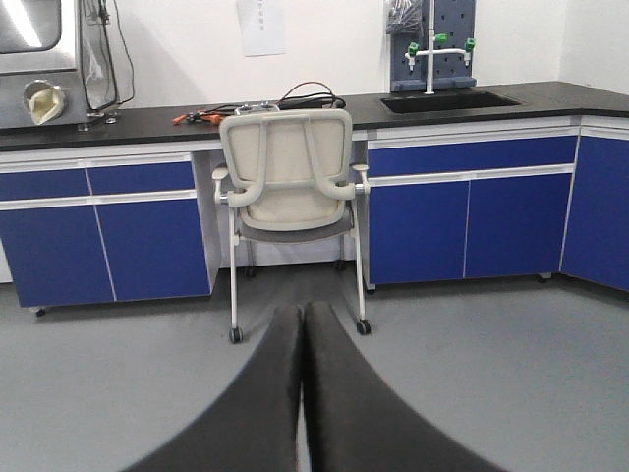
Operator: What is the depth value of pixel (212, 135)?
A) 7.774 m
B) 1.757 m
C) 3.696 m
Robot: B) 1.757 m
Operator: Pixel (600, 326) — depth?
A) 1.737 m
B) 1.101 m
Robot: A) 1.737 m
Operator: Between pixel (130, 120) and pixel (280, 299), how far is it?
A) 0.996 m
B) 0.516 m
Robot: A) 0.996 m
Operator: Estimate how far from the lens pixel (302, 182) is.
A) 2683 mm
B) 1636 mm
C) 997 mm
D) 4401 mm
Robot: B) 1636 mm
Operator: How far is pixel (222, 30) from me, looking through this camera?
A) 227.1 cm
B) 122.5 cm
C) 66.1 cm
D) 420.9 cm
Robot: A) 227.1 cm
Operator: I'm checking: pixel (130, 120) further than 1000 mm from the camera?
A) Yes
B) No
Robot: A) Yes
